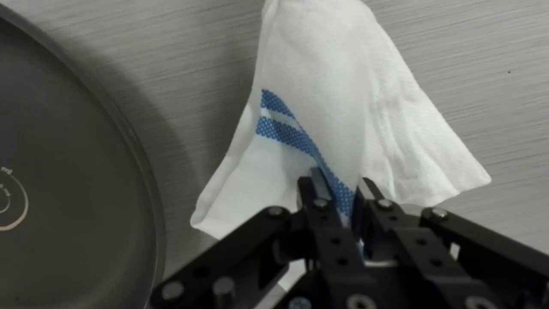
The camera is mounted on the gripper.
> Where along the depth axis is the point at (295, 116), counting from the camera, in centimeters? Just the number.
16.5
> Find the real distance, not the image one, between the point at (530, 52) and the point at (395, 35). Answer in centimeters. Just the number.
9.9
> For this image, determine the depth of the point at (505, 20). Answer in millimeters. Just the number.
220
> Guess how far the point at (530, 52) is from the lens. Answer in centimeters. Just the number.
22.7
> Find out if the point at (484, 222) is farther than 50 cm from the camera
no
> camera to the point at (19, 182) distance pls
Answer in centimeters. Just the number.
25.7
